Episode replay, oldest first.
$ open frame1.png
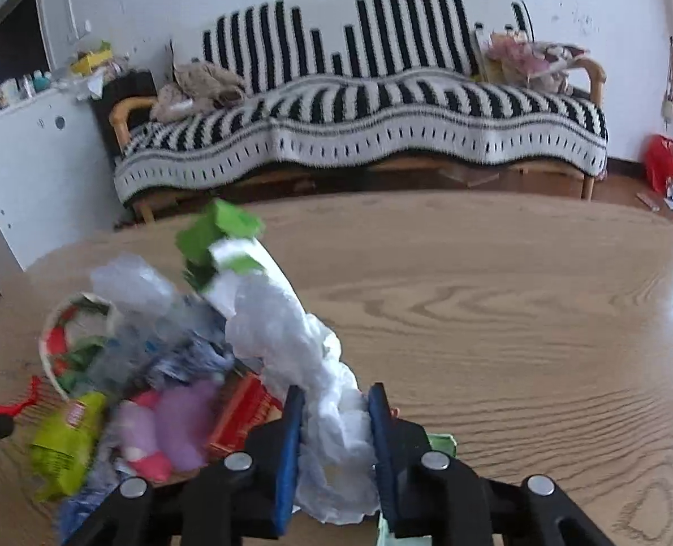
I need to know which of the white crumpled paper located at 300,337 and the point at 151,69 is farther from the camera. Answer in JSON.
{"answer": "point at 151,69"}

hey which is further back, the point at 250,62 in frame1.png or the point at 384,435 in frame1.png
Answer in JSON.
{"answer": "point at 250,62 in frame1.png"}

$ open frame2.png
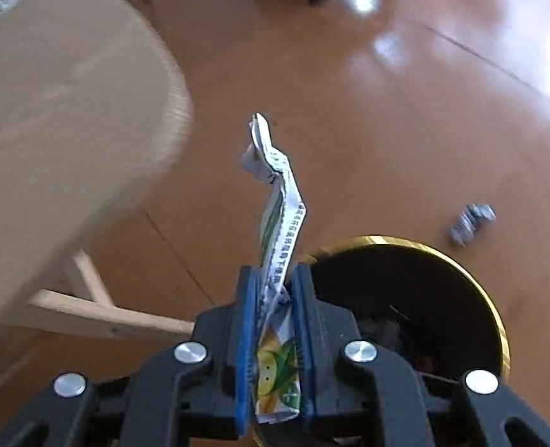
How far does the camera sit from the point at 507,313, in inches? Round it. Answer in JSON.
{"answer_in": 21}

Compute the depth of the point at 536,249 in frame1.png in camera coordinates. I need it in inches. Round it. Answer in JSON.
{"answer_in": 12}

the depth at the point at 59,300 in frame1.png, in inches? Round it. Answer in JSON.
{"answer_in": 14}

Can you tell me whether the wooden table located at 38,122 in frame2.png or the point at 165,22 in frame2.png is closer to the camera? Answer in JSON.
{"answer": "wooden table located at 38,122 in frame2.png"}

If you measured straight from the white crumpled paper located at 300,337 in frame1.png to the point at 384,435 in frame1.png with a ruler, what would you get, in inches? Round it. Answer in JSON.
{"answer_in": 2}

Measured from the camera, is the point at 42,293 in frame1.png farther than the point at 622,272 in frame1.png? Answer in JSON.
{"answer": true}

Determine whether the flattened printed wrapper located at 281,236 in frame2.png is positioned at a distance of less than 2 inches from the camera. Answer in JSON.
{"answer": false}

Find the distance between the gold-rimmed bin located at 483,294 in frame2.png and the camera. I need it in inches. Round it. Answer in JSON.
{"answer_in": 13}

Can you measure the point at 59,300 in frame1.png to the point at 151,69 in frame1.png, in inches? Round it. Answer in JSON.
{"answer_in": 63}

